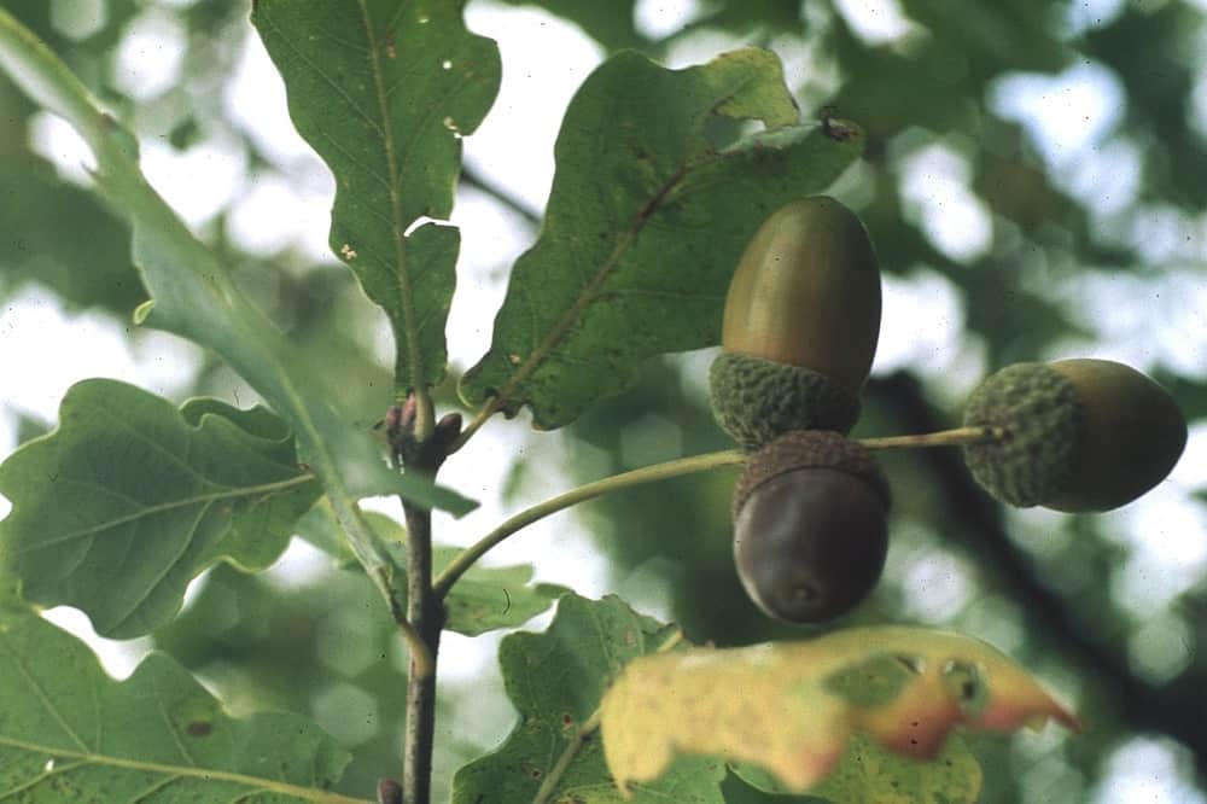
**Question:** Which one is more in the foreground, the yellowing leaf at (815,703) or the green acorn at (799,326)?
A: the yellowing leaf
B: the green acorn
**Answer:** A: the yellowing leaf

**Question:** Which one is more in the foreground, the spot at (710,332) or the spot at (793,458)?
A: the spot at (710,332)
B: the spot at (793,458)
**Answer:** B: the spot at (793,458)

**Question:** The spot at (658,152) is how far from the camera?
A: 56.7 cm
B: 26.1 cm
C: 83.5 cm
D: 38.5 cm
**Answer:** B: 26.1 cm

**Question:** Is the gap between the camera and the spot at (410,380) smaller than 60 cm?
A: No
B: Yes
**Answer:** B: Yes

